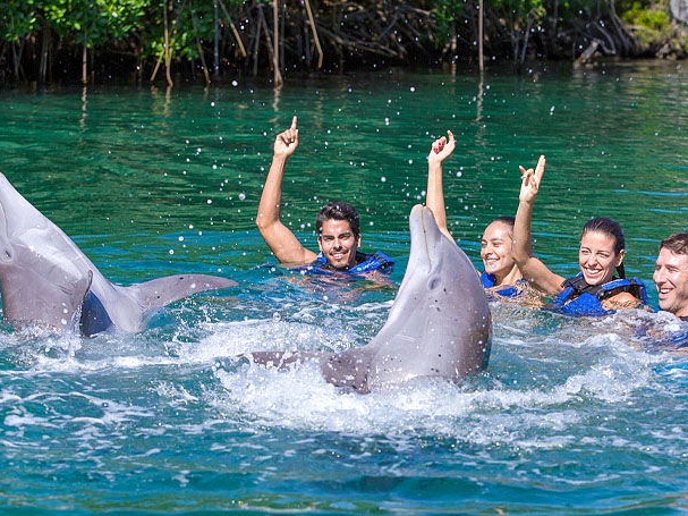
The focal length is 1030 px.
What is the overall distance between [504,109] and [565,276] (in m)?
10.7

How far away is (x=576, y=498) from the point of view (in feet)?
13.9

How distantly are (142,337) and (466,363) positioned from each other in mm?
2280

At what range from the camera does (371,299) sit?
768 centimetres

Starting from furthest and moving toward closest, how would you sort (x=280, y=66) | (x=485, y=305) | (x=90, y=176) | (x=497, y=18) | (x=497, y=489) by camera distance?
(x=497, y=18), (x=280, y=66), (x=90, y=176), (x=485, y=305), (x=497, y=489)

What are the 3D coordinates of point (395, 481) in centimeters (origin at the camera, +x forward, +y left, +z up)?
(434, -21, -94)

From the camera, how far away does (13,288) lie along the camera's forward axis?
20.1 ft

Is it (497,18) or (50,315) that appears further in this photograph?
(497,18)

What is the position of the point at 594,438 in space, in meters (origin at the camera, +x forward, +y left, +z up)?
(4.83, -1.18, -0.85)

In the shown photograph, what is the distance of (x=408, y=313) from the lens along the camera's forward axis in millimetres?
5133

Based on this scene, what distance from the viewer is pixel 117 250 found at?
9.09m

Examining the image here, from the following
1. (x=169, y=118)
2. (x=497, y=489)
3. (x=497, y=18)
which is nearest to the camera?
(x=497, y=489)

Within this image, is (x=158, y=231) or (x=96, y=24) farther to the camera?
(x=96, y=24)

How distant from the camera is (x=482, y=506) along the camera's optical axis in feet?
13.7

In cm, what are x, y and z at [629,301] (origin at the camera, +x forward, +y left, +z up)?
(707, -197, -30)

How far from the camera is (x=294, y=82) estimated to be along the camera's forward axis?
2285 centimetres

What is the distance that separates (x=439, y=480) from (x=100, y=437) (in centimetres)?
160

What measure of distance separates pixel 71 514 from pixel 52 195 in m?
7.67

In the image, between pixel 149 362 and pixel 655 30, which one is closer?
pixel 149 362

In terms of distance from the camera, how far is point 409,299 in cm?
515

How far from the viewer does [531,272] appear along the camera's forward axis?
735cm

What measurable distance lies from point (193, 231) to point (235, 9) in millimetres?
15554

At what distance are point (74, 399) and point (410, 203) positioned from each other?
6514 mm
